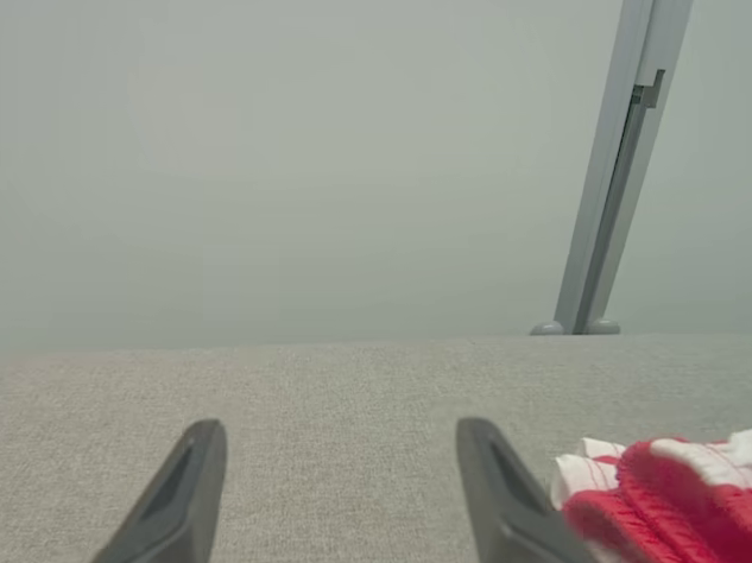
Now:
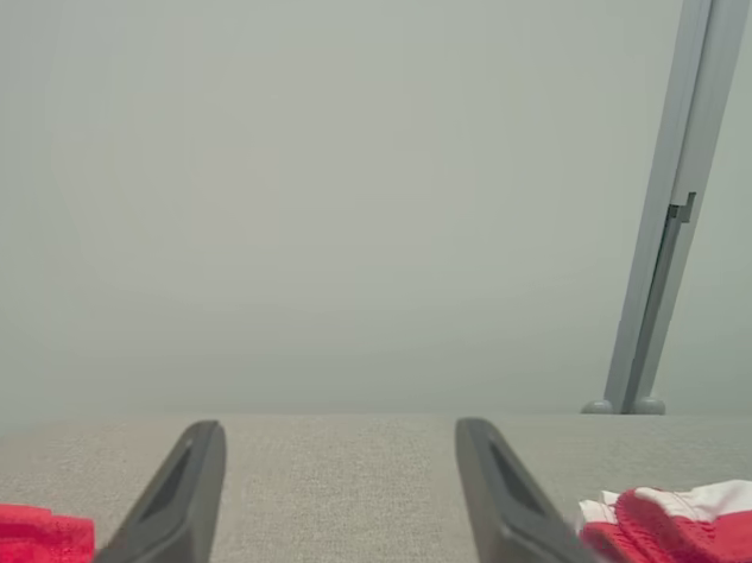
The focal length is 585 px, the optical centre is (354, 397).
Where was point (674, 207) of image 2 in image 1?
[639, 88]
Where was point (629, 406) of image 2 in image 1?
[581, 327]
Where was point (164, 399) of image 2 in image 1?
[37, 336]
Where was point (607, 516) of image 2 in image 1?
[600, 479]
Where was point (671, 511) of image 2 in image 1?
[712, 477]
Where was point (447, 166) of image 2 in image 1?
[369, 29]
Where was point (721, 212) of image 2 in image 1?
[692, 94]
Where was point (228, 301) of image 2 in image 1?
[103, 209]
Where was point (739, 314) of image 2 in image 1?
[704, 218]
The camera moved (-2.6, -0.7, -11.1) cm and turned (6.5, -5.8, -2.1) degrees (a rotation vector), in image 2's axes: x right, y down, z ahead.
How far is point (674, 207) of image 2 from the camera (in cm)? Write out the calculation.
In image 1: (639, 88)
Lens distortion: too large to triangulate
Depth ≈ 67.8 cm
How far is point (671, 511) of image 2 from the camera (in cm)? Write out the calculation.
In image 1: (712, 477)
Lens distortion: small
Corrected for the turn = (712, 477) rotated by (-6.5, 5.8, 2.1) degrees = (805, 570)
Shift in x = 805 - 671 = 134 px
Pixels from centre = 805 - 354 = 451 px
Depth = (focal length · move right - pixels from centre · move ahead) / shift = (585 · (-2.6) - 451 · (-11.1)) / 134 = (-1521 - (-5006.1)) / 134 = 3485.1 / 134 = 26.0 cm
